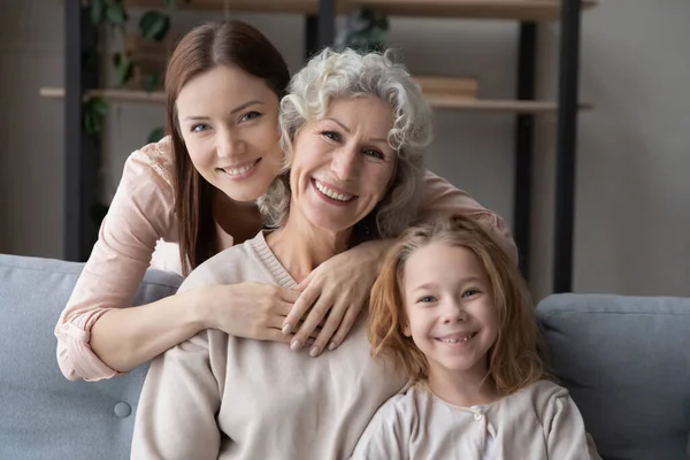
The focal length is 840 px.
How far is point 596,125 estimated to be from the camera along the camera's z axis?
3.37 meters

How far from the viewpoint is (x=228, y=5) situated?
3.14 metres

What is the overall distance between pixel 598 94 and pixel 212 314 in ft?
7.98

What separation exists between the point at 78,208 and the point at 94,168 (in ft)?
0.80

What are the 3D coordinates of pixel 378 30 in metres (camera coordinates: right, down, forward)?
(0.12, -0.71, 3.01)

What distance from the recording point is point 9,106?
3422 mm

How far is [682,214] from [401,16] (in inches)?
54.1

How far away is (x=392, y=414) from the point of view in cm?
137

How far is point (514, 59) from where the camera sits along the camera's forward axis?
3363 mm

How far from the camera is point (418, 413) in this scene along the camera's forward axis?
138 centimetres

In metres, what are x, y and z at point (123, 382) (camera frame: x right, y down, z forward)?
(-0.41, 0.28, 1.57)

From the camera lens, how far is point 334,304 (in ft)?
4.68

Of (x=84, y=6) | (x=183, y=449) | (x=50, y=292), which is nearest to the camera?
(x=183, y=449)

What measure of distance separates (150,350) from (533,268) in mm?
2290

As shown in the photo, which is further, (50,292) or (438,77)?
(438,77)

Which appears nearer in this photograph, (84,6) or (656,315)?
(656,315)

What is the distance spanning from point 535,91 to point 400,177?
204 centimetres

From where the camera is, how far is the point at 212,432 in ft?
4.53

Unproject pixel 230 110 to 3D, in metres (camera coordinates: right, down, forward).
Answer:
(-0.21, -0.22, 1.55)

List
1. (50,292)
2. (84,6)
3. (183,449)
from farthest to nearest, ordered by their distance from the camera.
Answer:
(84,6)
(50,292)
(183,449)

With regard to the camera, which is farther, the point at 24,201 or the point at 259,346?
the point at 24,201

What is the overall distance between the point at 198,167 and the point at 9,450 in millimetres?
646

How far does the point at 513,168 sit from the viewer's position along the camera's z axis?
3408 millimetres
